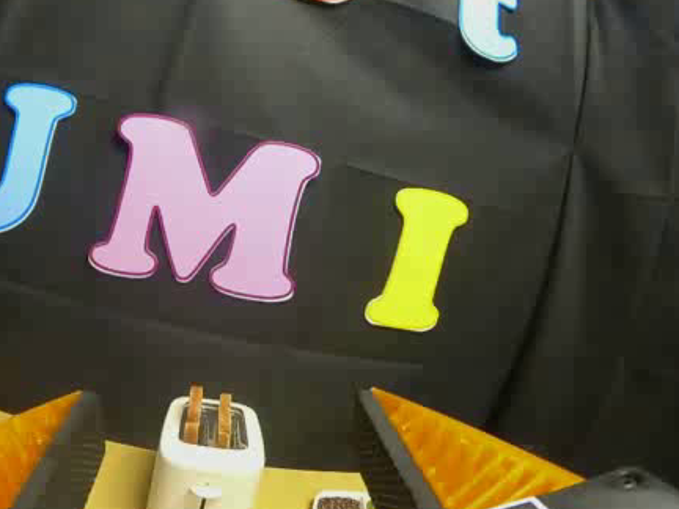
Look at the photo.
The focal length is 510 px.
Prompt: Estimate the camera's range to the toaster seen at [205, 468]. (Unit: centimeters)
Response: ~48.3 centimeters.

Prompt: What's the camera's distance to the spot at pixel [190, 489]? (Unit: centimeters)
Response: ~46.9 centimeters.

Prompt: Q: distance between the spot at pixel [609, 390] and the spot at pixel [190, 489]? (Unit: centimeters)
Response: ~82.1 centimeters.

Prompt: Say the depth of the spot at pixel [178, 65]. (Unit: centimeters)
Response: ~76.6 centimeters.

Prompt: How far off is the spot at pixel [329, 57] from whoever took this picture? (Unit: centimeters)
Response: ~84.0 centimeters.

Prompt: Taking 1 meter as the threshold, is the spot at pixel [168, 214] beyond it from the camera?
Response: No.

